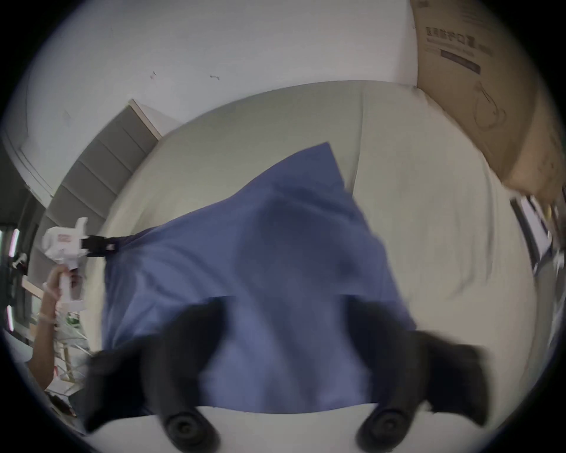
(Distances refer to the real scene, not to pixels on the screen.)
Pixel (190, 183) and pixel (376, 272) sit about 40.0 centimetres from each other.
Of the two, pixel (373, 224) and pixel (309, 142), the farther is pixel (309, 142).
Looking at pixel (190, 183) and pixel (293, 203), the camera sits closer to pixel (293, 203).
Pixel (136, 213) sits 38.7 centimetres from the camera.
Between pixel (217, 110) and pixel (309, 142), the distance is 65.0 centimetres.
The distance from the camera to pixel (217, 110) is 65.0 centimetres.
